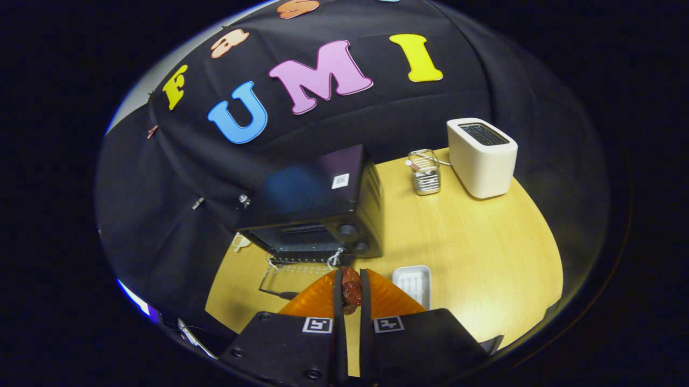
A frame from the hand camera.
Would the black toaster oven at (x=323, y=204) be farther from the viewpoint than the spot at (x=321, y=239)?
No

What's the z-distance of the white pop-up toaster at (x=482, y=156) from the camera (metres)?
About 0.263 metres from the camera.

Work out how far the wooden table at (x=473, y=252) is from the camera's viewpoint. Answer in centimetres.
Roughly 27.5 centimetres.

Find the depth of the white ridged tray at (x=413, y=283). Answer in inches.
The depth is 10.8 inches.

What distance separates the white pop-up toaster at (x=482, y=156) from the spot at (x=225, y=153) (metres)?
Around 1.081 metres, point to point.

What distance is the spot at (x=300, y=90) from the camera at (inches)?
Its depth is about 21.6 inches.

